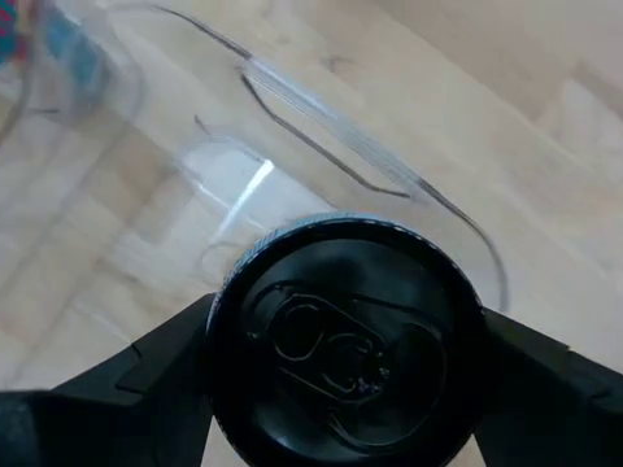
* **the black can at [344, 340] from gripper fingertips (mm):** 29
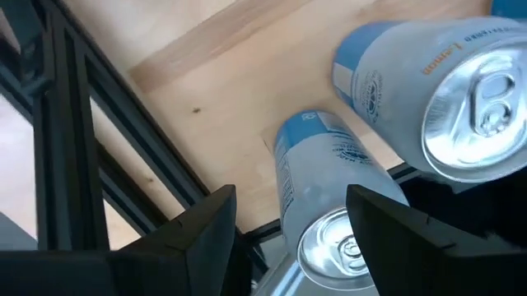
* **the silver can at [325, 222] from gripper fingertips (mm):** 26
